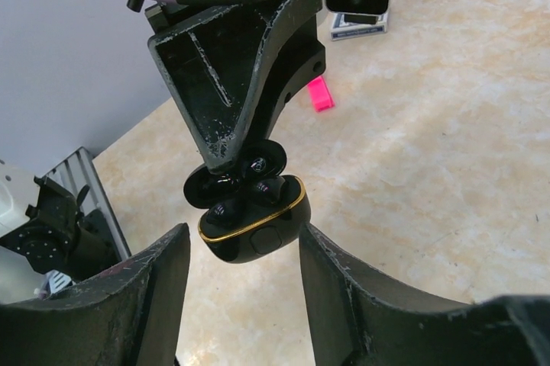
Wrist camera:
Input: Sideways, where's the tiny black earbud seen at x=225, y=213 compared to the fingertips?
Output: Left 0.9 cm.
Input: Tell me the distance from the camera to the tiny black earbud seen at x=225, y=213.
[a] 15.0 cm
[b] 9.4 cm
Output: a
